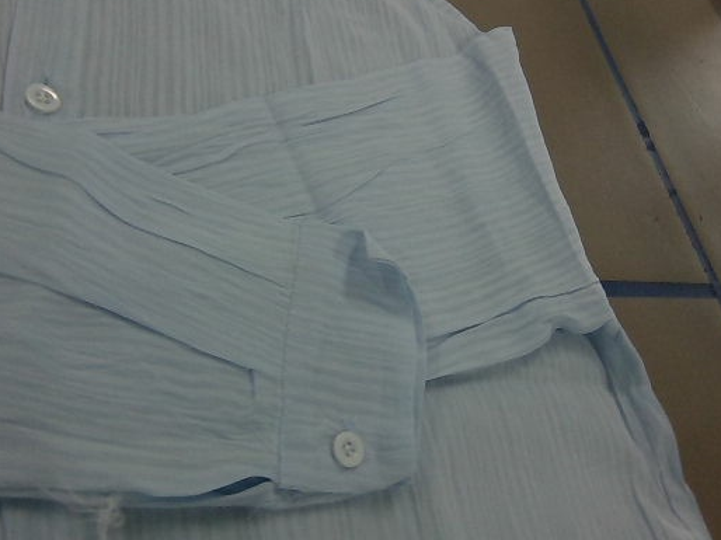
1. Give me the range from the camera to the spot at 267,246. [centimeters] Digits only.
25.7
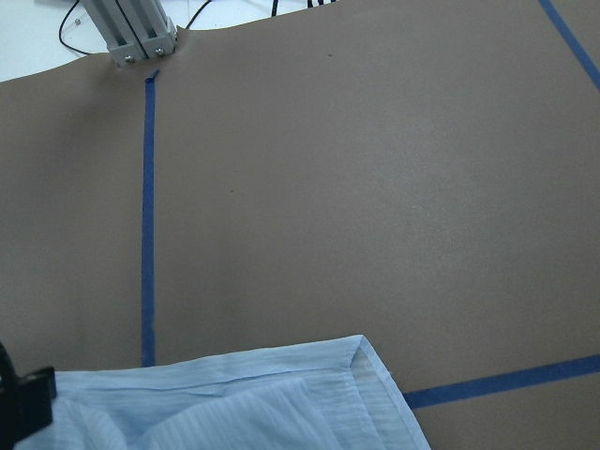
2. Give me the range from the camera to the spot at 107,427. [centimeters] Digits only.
28.4
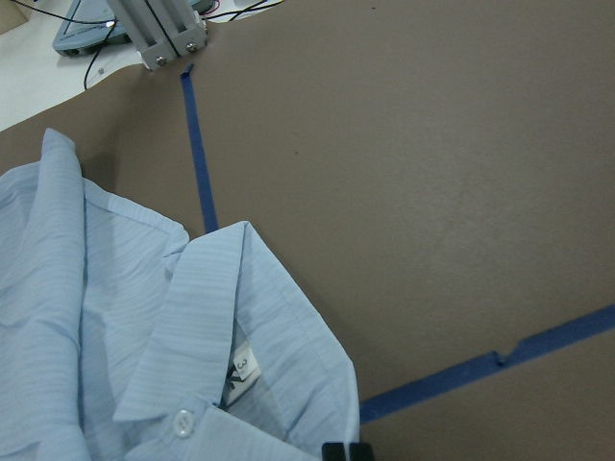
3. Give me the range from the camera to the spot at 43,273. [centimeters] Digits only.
29.7
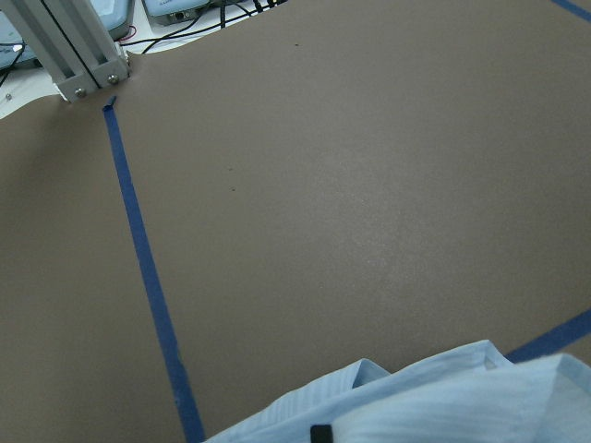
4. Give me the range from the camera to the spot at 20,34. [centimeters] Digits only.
35.1
